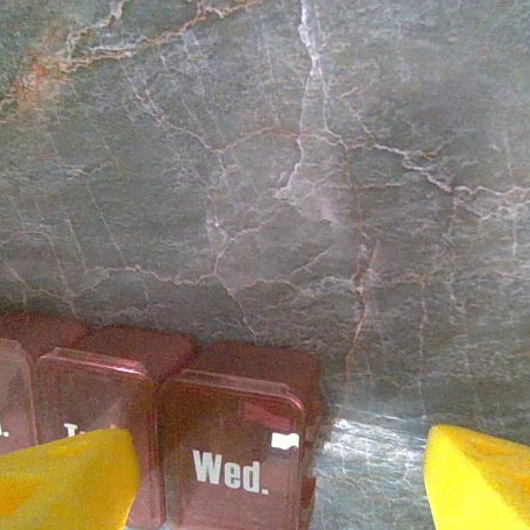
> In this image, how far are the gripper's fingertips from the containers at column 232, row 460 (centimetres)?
1.2
